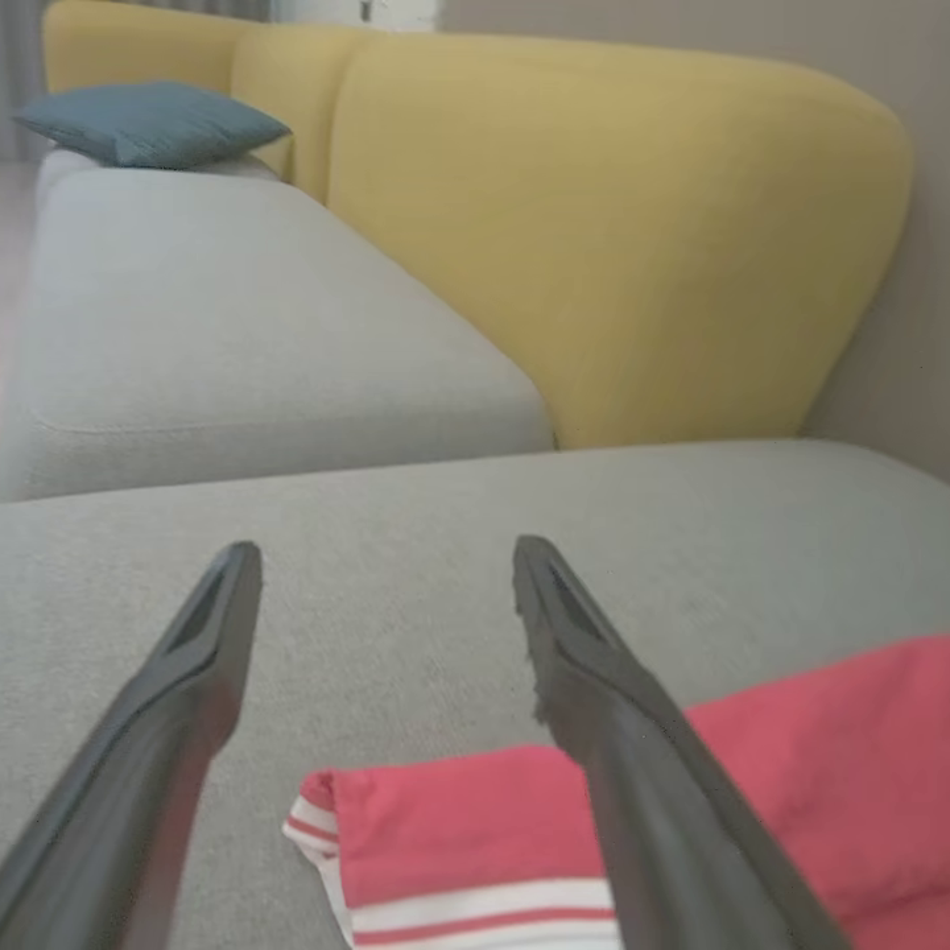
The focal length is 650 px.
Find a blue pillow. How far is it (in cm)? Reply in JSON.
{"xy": [148, 120], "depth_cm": 142.4}
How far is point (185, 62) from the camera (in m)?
2.319
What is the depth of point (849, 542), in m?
0.461
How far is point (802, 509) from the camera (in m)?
0.494
